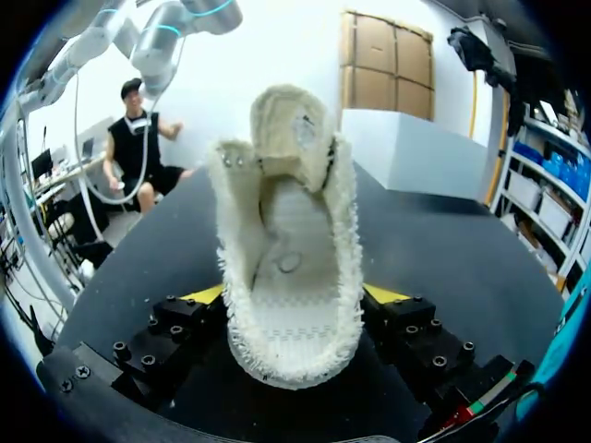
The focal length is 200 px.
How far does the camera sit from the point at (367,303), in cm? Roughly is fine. Approx. 10cm.
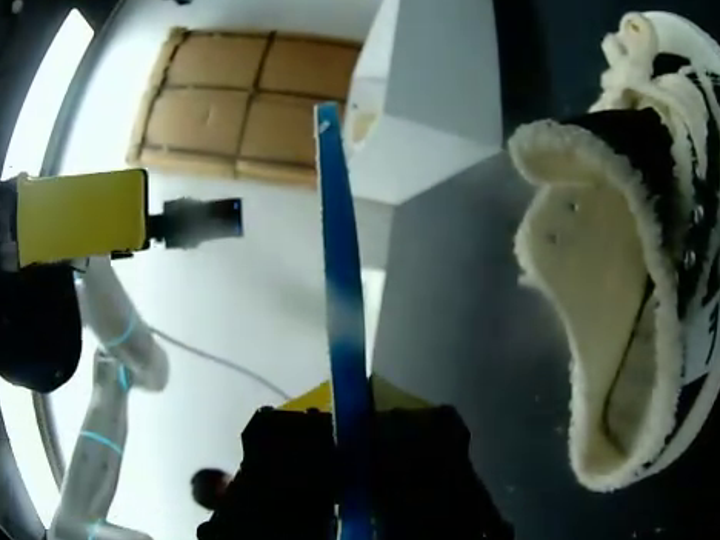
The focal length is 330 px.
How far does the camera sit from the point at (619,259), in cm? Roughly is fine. Approx. 12cm.
